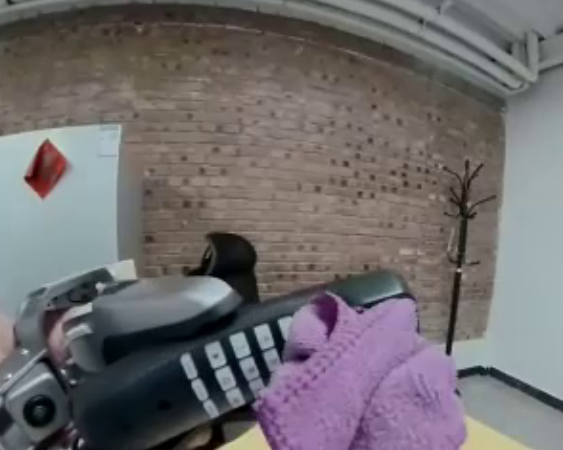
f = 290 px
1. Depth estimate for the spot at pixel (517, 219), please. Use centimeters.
Close to 190.8 centimeters.
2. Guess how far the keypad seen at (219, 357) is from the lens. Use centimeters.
12.5 centimeters, roughly.
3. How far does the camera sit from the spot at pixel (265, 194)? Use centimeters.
It's about 168.5 centimeters away.
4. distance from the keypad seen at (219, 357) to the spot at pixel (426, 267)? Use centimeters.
That's roughly 206.2 centimeters.
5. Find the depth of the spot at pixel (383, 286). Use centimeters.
Its depth is about 13.4 centimeters.
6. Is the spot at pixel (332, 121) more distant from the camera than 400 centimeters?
nope
